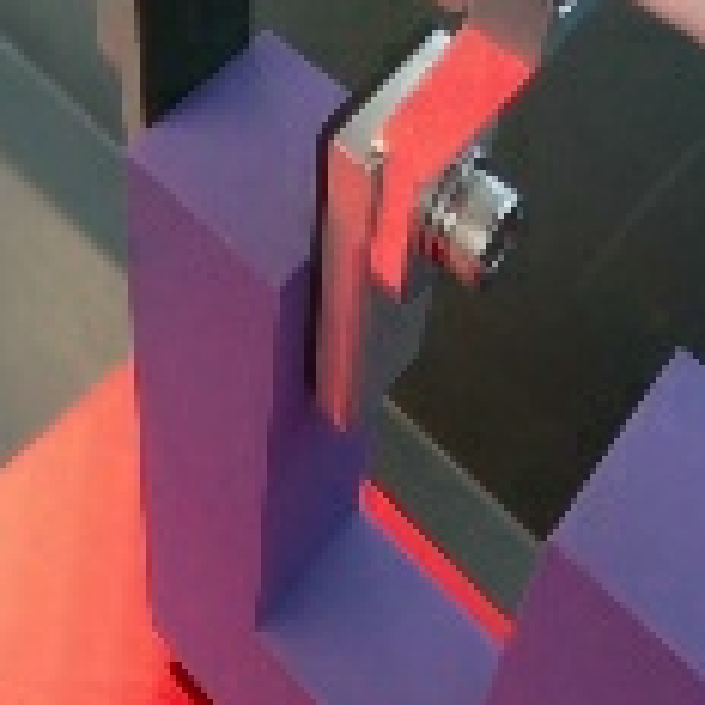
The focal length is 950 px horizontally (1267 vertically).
depth reading for pixel x=629, y=39 (centimetres) ... 25.9
viewer distance to pixel x=604, y=422 (centimetres) ... 28.3
point-to-point distance pixel x=343, y=173–pixel x=179, y=264 (centimetres) ... 3.3
larger camera distance pixel x=179, y=264 or pixel x=343, y=173 ... pixel x=179, y=264
